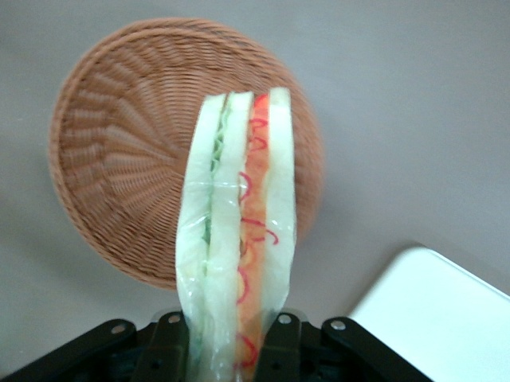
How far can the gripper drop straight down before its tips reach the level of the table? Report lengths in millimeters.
The tips are 225 mm up.

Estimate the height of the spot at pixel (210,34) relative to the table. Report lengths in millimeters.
It's 56 mm up.

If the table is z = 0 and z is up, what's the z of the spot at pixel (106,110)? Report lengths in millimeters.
It's 19 mm up.

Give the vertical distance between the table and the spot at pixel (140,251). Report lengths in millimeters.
Its height is 33 mm.

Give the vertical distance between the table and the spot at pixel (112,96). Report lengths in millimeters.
It's 20 mm up.

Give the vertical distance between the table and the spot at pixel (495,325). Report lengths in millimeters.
Its height is 0 mm.

